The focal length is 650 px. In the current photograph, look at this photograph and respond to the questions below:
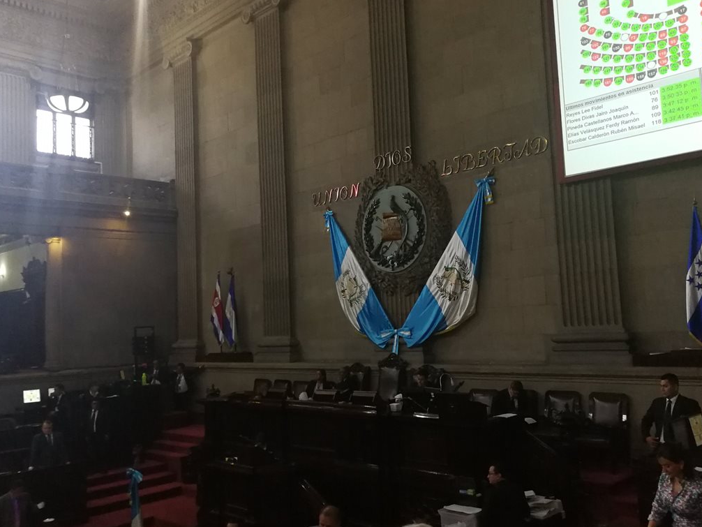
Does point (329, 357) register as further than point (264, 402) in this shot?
Yes

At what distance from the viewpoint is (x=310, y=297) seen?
1196cm

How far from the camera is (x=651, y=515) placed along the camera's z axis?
4.04 metres

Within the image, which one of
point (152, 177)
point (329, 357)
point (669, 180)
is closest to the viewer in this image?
point (669, 180)

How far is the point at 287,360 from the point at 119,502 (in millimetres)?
3970

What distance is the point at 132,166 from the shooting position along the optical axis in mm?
17105

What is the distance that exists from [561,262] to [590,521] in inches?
135

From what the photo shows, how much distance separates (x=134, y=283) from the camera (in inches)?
566

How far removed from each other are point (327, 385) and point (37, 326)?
300 inches

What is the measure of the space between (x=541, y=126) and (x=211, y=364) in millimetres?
8347

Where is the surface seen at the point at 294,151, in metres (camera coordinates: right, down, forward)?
(-1.08, -2.17, 12.47)

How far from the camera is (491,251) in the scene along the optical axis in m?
9.21

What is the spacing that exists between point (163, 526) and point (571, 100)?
731 cm

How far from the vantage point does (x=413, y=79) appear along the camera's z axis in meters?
10.4

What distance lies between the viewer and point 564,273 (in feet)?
27.3

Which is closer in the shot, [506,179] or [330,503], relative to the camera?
[330,503]

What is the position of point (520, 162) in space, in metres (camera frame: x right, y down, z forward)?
(2.34, -1.40, 8.89)

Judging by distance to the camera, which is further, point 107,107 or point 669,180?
point 107,107

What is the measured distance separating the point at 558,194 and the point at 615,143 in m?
1.06

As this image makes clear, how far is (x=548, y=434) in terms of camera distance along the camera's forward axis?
6276 millimetres

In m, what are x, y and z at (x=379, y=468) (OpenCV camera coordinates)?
(0.28, 1.98, 6.28)

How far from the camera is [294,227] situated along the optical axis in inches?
488

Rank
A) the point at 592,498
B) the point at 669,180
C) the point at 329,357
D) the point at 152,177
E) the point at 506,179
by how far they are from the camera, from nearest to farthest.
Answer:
1. the point at 592,498
2. the point at 669,180
3. the point at 506,179
4. the point at 329,357
5. the point at 152,177
